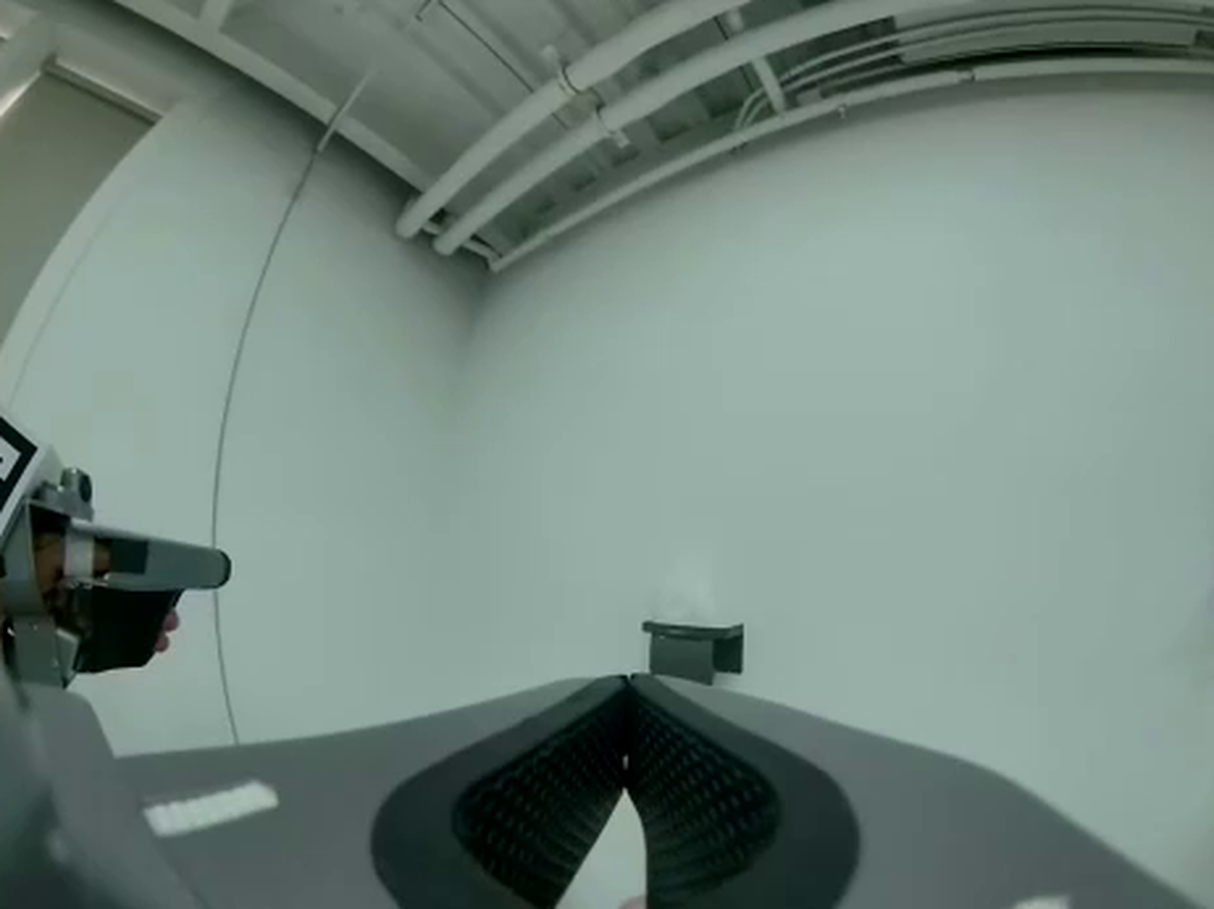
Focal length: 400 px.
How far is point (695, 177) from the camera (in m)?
1.448
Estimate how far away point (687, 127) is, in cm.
163.7
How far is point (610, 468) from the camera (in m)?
1.258
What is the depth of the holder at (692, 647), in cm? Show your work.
Physical size ≈ 22.3 cm
Edges: (651, 650), (743, 656)
Size in the image = √((743 - 651)² + (656 - 650)²) = 92 px
Distance = focal length · physical size / size in the image = 400 · 22.3 / 92 = 97.0 cm
